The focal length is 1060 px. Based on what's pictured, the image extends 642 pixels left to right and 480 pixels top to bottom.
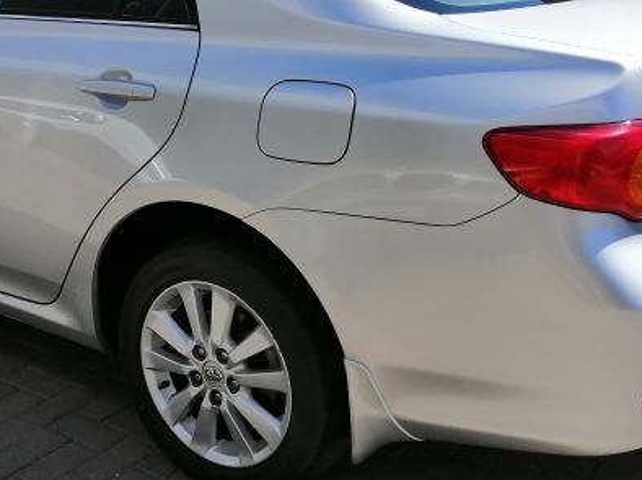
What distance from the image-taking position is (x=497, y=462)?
321cm

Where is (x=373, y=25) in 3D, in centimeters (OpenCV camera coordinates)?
(12, -50, 246)

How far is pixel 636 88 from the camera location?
2.26 metres

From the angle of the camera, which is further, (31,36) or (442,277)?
(31,36)

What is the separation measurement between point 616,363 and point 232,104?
1068 millimetres

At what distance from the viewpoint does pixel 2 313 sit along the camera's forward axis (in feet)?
10.9

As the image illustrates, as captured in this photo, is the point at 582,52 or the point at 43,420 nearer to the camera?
the point at 582,52

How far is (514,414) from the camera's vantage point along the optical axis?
2.43 meters

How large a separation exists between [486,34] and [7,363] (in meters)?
2.13

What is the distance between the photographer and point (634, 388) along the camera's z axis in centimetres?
233

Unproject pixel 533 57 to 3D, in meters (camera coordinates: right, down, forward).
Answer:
(0.45, -0.39, 2.31)

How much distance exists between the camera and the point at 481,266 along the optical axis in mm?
2315

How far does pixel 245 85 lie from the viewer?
258 centimetres

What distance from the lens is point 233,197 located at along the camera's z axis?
2591 millimetres

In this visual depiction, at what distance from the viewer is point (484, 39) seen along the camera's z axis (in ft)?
7.80

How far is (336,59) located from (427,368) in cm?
74

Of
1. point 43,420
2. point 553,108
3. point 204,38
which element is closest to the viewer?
point 553,108

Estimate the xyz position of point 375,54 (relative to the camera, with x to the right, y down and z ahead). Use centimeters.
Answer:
(12, -42, 243)

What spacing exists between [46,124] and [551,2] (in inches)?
55.4

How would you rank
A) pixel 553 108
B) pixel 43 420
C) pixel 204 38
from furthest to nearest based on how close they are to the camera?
1. pixel 43 420
2. pixel 204 38
3. pixel 553 108

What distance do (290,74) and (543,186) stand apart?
66cm

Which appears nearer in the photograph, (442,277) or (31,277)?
(442,277)

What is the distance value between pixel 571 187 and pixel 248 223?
30.7 inches
